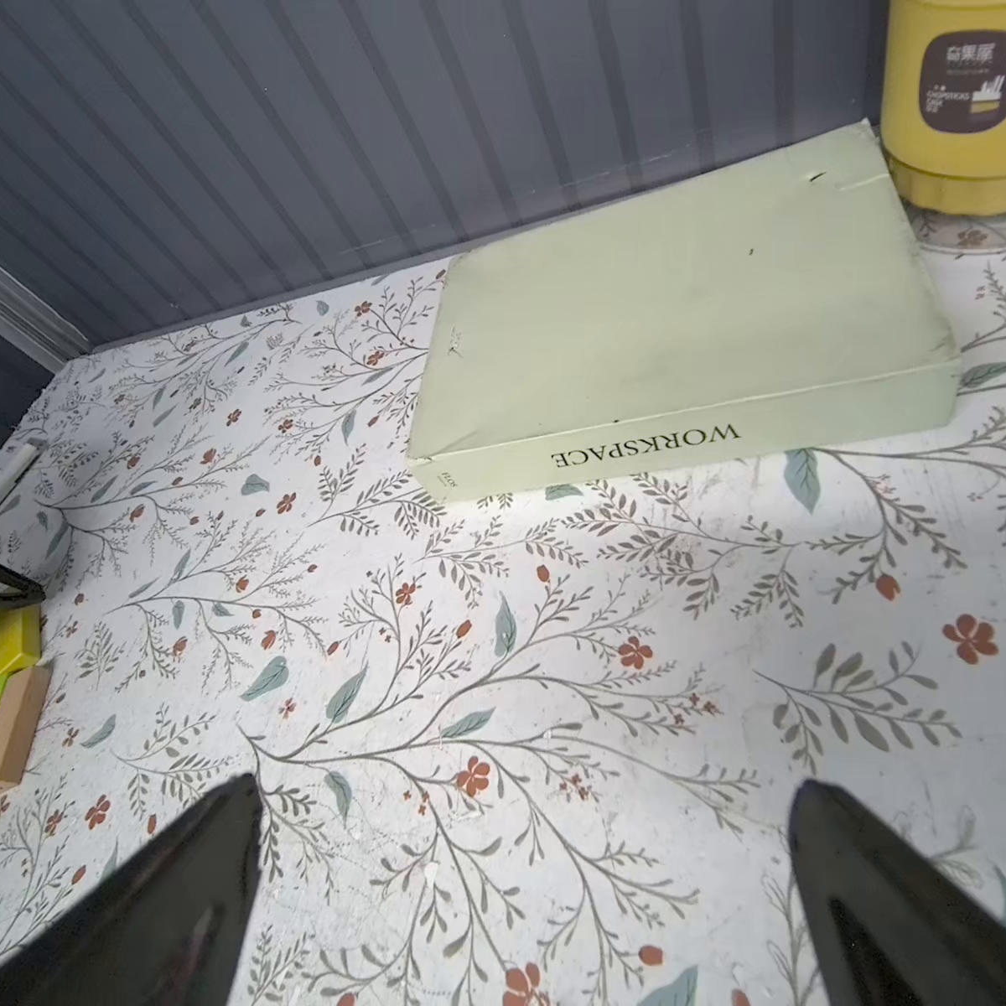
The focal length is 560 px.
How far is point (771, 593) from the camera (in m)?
0.25
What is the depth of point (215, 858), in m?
0.08
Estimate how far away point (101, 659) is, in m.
0.40
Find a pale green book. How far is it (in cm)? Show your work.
Location: (717, 319)
Edge pixels: (410, 434), (922, 266)
Span in the image = √((922 − 410)² + (434 − 266)²) = 539 px
Actual span ≈ 27.0 cm
Distance = focal length × actual span ÷ span in the image = 560 × 27.0 ÷ 539 = 28.1 cm
